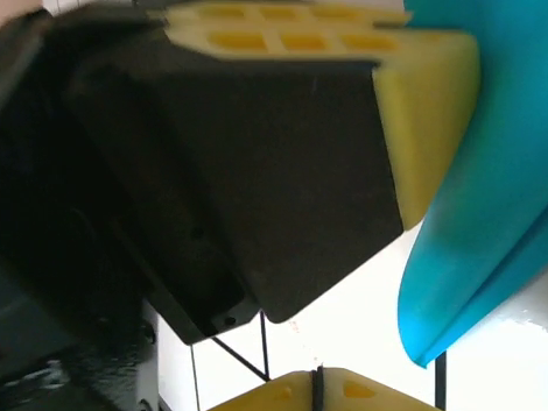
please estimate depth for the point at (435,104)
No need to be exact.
8 cm or so.

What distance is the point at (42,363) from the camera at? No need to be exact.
It's about 6 cm away.

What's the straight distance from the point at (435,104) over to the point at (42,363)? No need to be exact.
That's roughly 7 cm.

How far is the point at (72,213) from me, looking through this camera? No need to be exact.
Roughly 7 cm.

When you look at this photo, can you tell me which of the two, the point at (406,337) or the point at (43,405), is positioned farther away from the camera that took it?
The point at (406,337) is farther.

